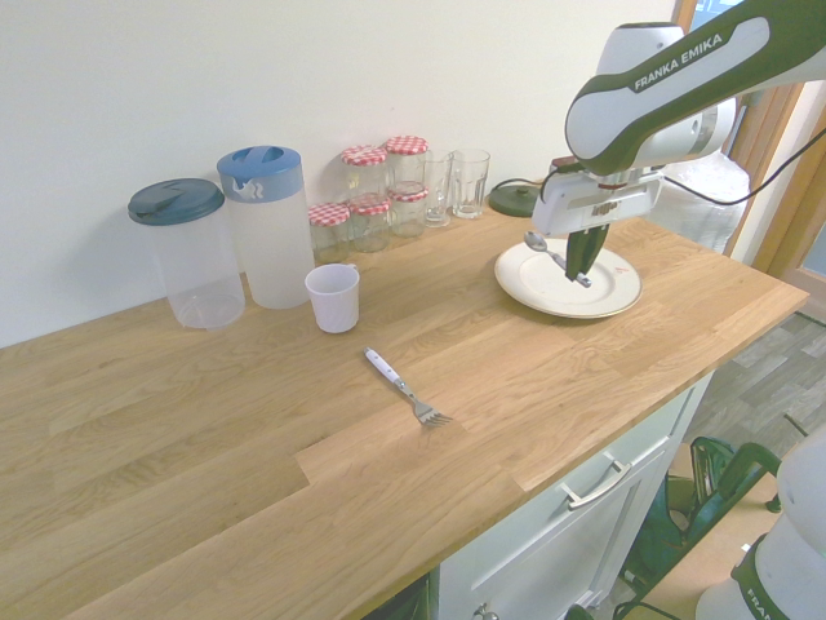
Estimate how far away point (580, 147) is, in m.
0.523
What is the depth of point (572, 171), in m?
0.647
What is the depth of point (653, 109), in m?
0.448
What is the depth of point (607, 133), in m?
0.491
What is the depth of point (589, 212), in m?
0.687
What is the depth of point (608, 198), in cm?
69.0
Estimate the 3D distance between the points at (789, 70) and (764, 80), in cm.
1.6
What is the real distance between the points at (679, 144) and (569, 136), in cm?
10.8
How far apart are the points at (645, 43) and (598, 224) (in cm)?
23.5
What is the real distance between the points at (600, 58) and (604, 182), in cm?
14.5
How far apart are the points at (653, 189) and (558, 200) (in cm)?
16.6
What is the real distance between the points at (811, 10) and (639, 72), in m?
0.132
